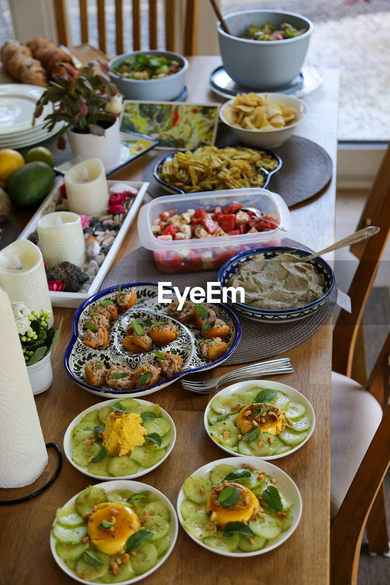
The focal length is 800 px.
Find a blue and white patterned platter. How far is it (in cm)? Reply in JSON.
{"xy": [139, 359], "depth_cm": 129.3}
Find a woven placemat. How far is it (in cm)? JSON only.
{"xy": [252, 331], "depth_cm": 139.3}
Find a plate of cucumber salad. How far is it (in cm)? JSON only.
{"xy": [239, 506], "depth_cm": 108.2}
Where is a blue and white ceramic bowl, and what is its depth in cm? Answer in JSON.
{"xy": [280, 312], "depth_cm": 137.0}
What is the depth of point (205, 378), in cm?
130.4
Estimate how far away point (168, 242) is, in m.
1.50
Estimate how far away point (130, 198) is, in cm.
171.8
